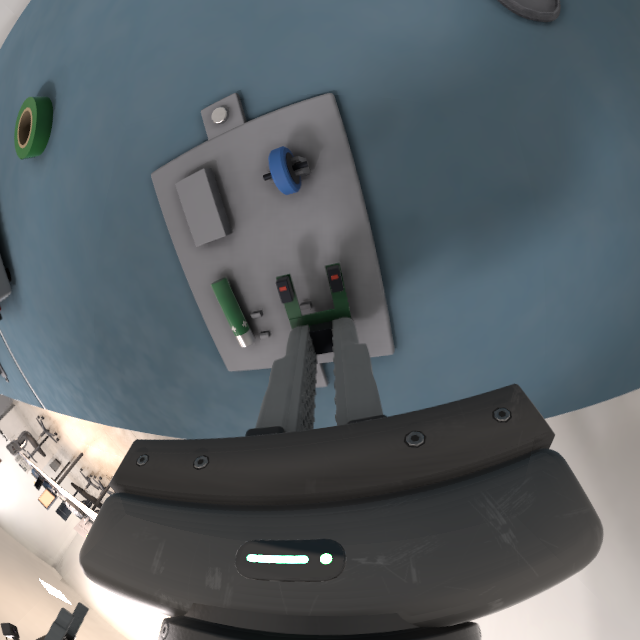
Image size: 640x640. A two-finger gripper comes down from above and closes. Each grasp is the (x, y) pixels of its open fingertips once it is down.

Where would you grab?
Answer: [[313, 277], [366, 264]]

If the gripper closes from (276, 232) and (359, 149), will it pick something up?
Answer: No

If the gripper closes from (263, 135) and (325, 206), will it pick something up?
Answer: Yes

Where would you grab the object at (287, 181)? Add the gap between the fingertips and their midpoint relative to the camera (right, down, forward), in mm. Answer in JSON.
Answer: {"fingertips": [[288, 215], [296, 126]], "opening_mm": 45, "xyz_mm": [-13, -71, 125]}

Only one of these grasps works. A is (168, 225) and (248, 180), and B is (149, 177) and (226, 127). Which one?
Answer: A

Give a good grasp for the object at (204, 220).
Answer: [[176, 220], [238, 193]]

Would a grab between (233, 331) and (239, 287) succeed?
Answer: No

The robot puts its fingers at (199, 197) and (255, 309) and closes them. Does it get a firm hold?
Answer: No

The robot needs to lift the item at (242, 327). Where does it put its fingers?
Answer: [[216, 315], [257, 304]]

